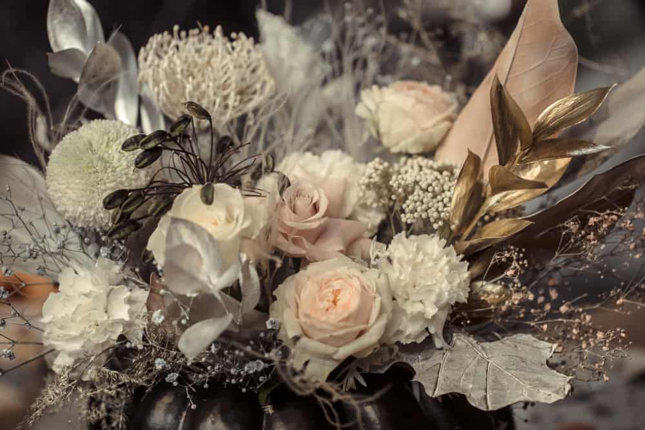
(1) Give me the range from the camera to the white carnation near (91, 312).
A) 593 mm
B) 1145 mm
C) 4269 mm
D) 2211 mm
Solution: A)
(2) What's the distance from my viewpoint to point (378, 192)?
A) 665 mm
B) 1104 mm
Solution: A)
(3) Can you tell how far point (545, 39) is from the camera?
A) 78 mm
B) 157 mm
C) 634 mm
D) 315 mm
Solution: C)
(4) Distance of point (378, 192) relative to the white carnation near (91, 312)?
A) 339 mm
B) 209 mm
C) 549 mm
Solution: B)
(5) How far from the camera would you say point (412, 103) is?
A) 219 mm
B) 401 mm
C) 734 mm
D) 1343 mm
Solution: C)
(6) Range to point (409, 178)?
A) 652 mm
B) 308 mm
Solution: A)
